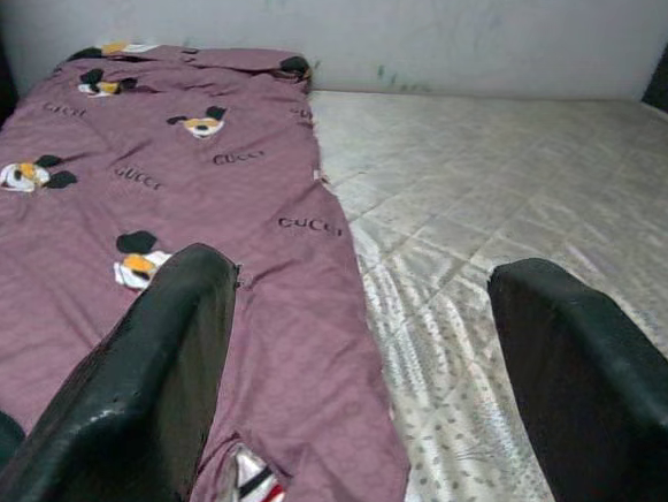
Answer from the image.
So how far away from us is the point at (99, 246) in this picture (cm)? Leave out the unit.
62.6
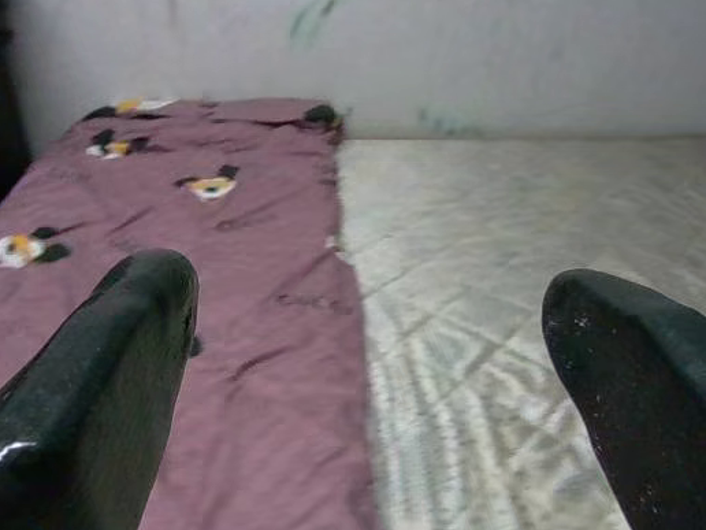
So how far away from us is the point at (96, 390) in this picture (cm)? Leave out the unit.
6.2
